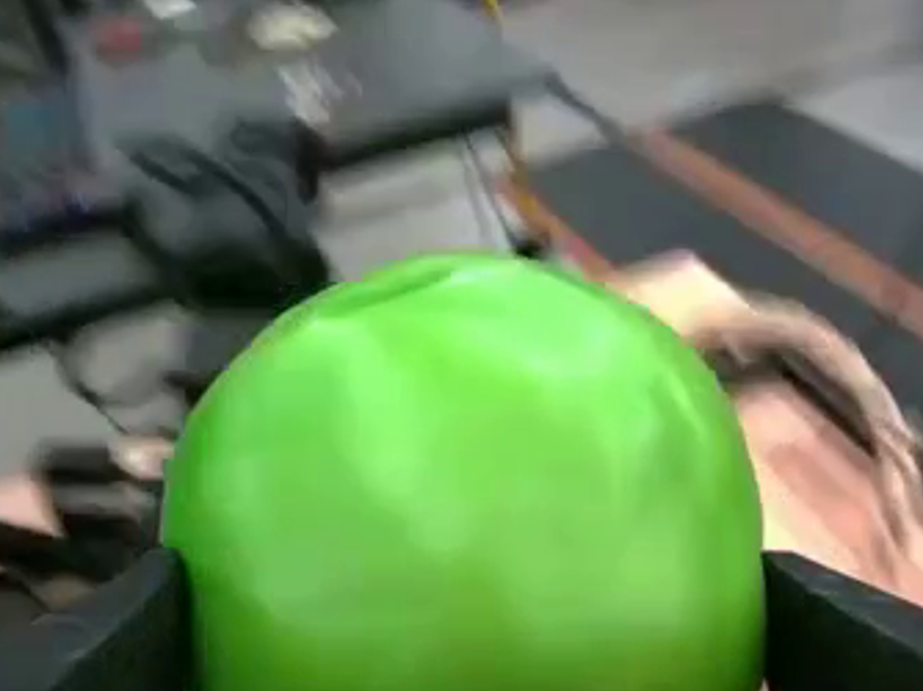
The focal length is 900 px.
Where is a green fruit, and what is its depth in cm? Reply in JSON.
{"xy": [465, 521], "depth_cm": 8.6}
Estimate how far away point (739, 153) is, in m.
2.675
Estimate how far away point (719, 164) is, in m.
2.633
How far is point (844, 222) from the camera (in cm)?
231.9
